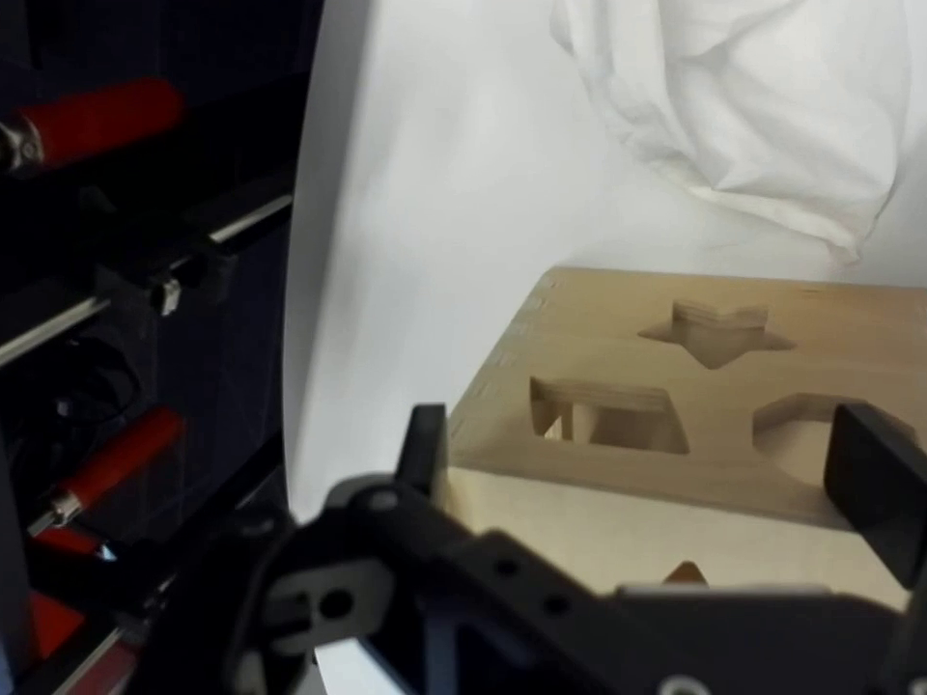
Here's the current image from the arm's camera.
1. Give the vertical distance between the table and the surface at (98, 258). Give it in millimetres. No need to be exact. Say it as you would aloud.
one hundred millimetres
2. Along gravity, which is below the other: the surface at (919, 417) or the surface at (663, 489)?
the surface at (919, 417)
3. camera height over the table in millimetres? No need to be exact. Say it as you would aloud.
two hundred fifty-six millimetres
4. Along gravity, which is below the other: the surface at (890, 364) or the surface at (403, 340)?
the surface at (403, 340)
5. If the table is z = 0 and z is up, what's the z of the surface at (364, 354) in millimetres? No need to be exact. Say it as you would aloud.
zero millimetres
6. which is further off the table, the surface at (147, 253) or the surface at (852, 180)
the surface at (147, 253)
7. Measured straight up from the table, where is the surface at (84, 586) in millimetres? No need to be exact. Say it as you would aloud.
ninety-six millimetres
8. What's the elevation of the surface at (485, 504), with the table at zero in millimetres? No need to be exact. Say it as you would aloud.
one hundred thirty-seven millimetres
